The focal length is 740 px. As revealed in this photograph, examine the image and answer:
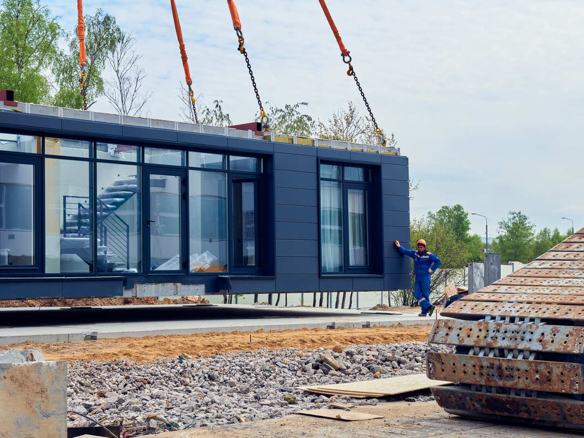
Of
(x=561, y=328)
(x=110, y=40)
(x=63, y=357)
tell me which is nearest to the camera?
(x=561, y=328)

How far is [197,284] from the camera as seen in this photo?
57.4ft

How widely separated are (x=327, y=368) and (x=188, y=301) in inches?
747

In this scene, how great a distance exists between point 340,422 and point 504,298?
189cm

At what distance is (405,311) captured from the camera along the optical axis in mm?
23096

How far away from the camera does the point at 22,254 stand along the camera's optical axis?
15070mm

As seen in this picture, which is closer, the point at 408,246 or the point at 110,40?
the point at 408,246

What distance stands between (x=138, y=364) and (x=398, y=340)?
5.69 meters

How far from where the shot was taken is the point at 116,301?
2912cm

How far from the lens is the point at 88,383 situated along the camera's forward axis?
877 cm

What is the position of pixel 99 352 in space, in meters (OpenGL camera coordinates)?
(-2.81, -1.95, -10.76)

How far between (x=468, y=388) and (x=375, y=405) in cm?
138

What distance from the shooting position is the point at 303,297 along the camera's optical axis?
3123 cm

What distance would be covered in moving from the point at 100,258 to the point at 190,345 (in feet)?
16.4

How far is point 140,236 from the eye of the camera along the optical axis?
54.9 ft

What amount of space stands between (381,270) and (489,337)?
582 inches

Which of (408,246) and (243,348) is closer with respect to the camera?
(243,348)

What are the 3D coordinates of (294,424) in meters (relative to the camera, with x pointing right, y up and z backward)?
(0.02, -1.88, -6.79)

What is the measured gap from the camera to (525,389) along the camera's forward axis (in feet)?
20.5

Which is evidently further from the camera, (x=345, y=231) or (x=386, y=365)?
(x=345, y=231)

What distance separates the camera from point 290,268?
63.1ft

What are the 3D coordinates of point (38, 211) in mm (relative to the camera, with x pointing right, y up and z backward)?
(-5253, 153, -15239)

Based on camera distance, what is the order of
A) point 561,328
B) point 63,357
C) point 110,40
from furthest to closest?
point 110,40 → point 63,357 → point 561,328
